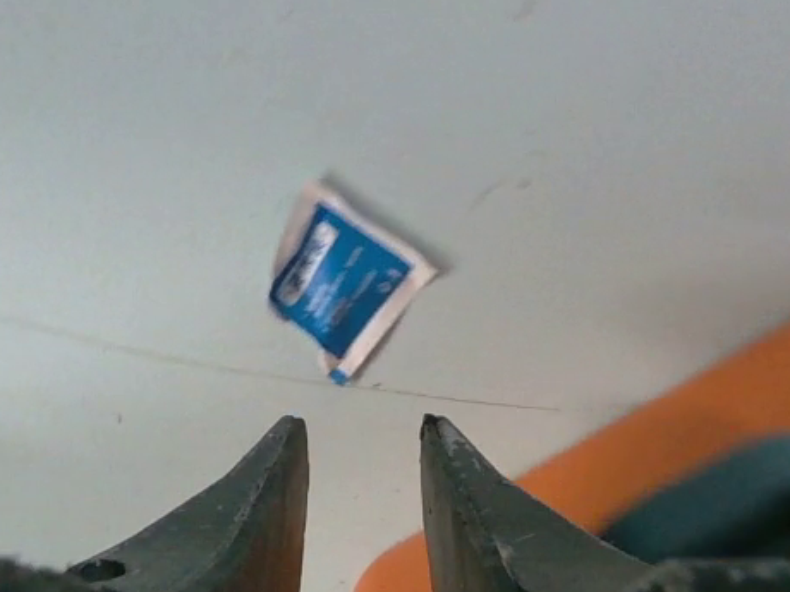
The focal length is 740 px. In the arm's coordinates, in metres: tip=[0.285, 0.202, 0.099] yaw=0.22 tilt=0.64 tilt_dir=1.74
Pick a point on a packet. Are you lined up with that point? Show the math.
Packet: pixel (351, 273)
Spot straight below the gripper: (353, 333)
Gap right in the picture ~ -0.001 m
Gap up in the picture ~ 0.019 m
Picture right, in the arm's axes = (cos(yaw), sin(yaw)) = (cos(0.22), sin(0.22)) = (0.976, 0.218)
Picture up, in the arm's axes = (-sin(yaw), cos(yaw)) = (-0.218, 0.976)
Move = gap right * picture right + gap up * picture up = -0.001 * (0.976, 0.218) + 0.019 * (-0.218, 0.976) = (-0.005, 0.018) m
New position = tip + move = (0.285, 0.202) + (-0.005, 0.018) = (0.280, 0.220) m
Length of the move = sqrt((-0.005)**2 + 0.018**2) = 0.019 m
Lined up (within 0.02 m)? 0.019 < 0.02, so yes
